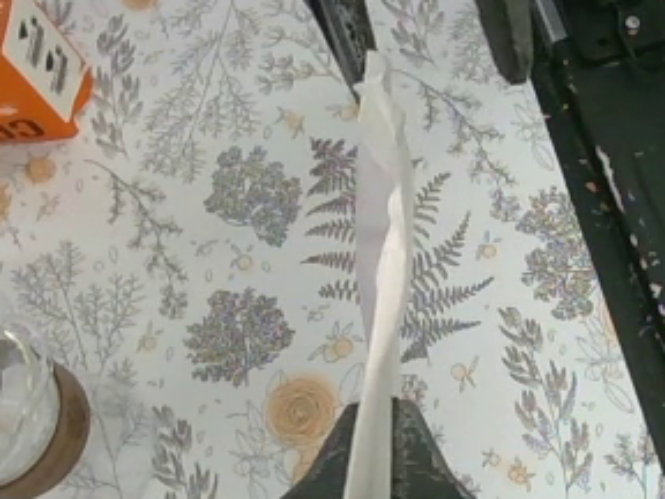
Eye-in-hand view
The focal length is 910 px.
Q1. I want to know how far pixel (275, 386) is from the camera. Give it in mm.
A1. about 507mm

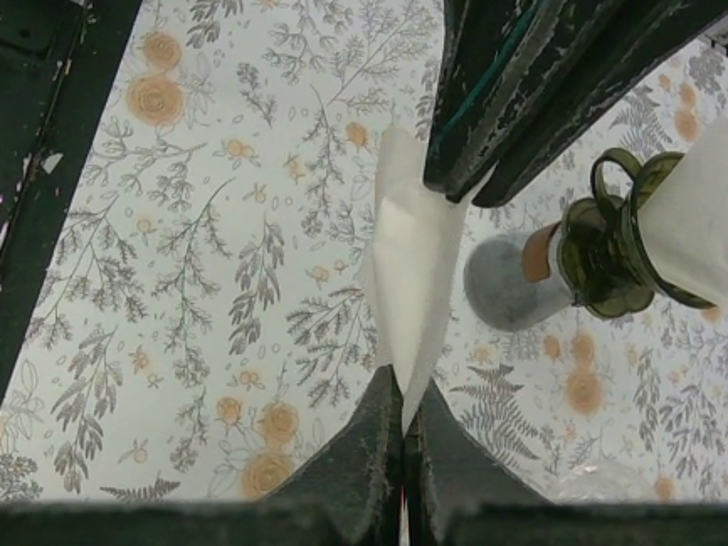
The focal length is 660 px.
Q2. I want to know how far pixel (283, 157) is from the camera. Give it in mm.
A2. about 537mm

